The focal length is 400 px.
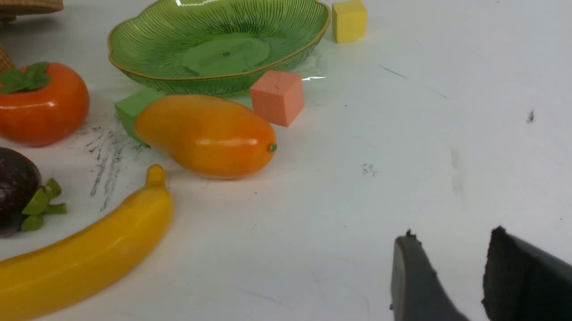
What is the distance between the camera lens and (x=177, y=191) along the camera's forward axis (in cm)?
32.3

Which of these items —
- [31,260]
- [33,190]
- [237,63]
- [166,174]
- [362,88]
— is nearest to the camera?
[31,260]

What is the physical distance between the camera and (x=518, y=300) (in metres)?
0.098

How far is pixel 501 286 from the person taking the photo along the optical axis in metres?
0.105

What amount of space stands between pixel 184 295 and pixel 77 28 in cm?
50.9

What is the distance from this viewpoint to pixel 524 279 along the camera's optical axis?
0.096 metres

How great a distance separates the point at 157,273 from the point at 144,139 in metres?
0.112

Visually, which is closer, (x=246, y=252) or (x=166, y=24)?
(x=246, y=252)

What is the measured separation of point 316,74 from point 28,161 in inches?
10.84

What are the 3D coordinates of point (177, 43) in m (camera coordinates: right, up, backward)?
(-0.148, 0.157, -0.513)

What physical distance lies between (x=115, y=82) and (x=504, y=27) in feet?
1.480

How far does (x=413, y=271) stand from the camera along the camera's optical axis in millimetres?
92

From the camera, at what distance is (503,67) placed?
409 mm

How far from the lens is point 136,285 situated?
262 mm

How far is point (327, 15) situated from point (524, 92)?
0.219 m

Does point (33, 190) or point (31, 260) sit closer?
point (31, 260)

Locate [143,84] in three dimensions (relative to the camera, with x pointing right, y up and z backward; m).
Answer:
(-0.152, 0.084, -0.410)

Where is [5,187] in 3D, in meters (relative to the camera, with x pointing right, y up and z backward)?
(-0.194, -0.013, -0.273)

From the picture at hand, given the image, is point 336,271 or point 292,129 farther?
point 292,129

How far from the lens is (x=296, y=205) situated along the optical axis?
30.0 cm

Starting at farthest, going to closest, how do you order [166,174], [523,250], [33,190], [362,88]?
[362,88]
[166,174]
[33,190]
[523,250]

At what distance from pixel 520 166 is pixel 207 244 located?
9.40 inches

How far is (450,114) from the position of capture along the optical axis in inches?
14.28
